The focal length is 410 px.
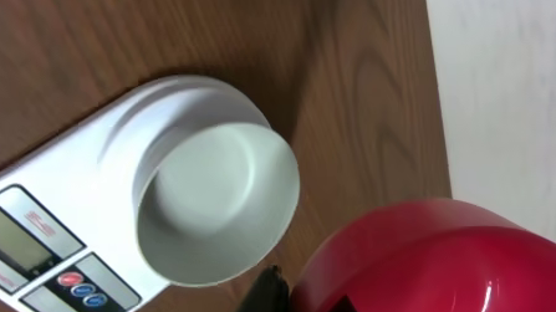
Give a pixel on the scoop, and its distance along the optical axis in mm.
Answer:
(453, 290), 115 mm

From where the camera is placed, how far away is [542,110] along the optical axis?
402 mm

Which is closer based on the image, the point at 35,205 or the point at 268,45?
the point at 35,205

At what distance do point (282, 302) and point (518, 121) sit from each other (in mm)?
451

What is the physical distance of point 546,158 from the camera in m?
0.437

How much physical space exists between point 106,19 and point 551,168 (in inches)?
18.43

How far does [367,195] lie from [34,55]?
37.5 centimetres

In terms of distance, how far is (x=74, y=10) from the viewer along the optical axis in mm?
254

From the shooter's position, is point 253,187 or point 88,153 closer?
point 88,153

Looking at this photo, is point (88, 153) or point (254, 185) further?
point (254, 185)

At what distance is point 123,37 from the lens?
27.6 cm

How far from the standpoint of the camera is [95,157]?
27.0 centimetres

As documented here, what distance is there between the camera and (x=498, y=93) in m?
0.435

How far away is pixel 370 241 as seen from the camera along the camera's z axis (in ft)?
0.278

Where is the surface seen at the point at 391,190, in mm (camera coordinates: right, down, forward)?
(149, 46, 523)

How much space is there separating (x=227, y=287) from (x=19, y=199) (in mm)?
219

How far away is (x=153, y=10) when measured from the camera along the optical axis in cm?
28.0

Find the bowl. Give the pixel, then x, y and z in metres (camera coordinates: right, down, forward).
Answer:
[217, 194], at (-0.047, 0.030, 0.318)

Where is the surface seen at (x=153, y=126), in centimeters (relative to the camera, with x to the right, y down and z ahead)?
(-8.1, -2.0, 27.0)
